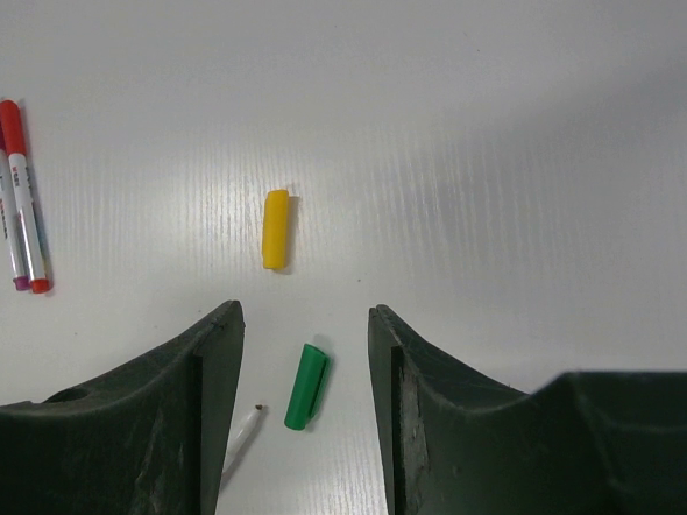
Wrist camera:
The sideways direction that takes the gripper away from the yellow cap seen at (276, 228) is right.
The translation of the green cap seen at (307, 386) that puts it where the yellow cap seen at (276, 228) is, in camera coordinates, is 2 centimetres to the left, 8 centimetres up and 2 centimetres forward.
